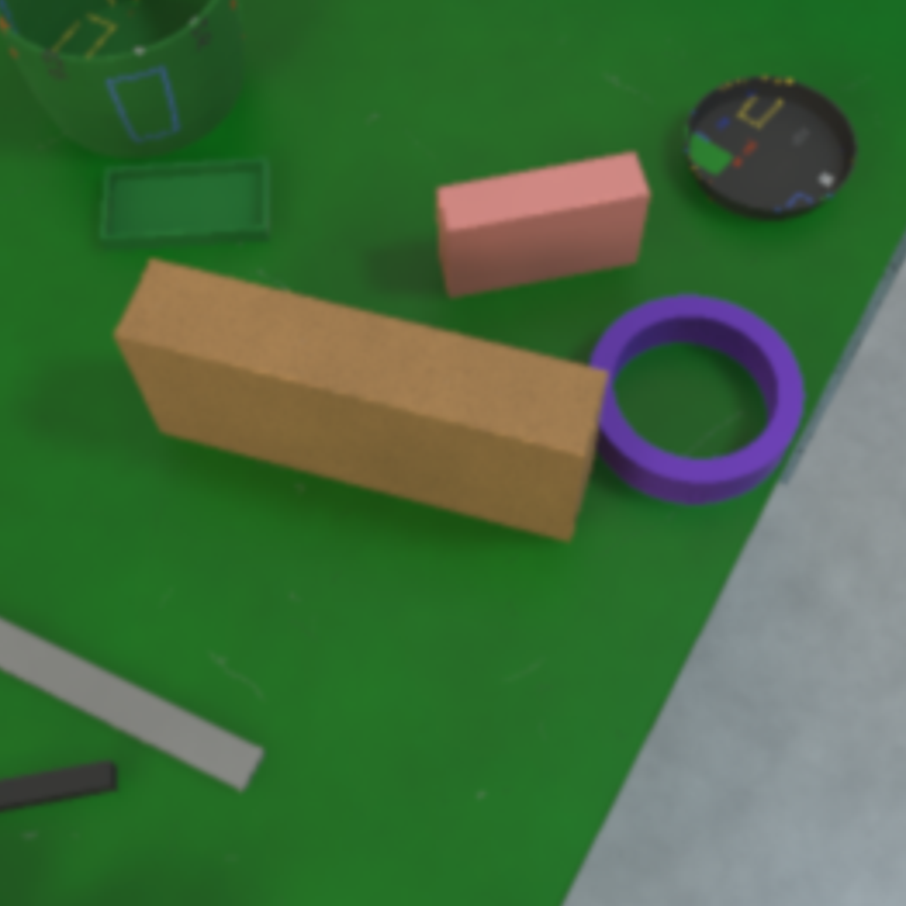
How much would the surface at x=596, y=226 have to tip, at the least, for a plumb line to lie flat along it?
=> 0 deg.
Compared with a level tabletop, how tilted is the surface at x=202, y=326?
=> 0 deg.
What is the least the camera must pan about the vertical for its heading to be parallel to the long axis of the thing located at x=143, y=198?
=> 88 deg.
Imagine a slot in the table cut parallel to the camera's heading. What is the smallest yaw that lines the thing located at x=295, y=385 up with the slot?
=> 71 deg.
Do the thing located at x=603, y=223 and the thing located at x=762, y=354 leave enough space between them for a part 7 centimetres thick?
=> No.
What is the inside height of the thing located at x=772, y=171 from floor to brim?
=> 1 centimetre.
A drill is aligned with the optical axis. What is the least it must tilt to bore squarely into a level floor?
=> 26 deg.
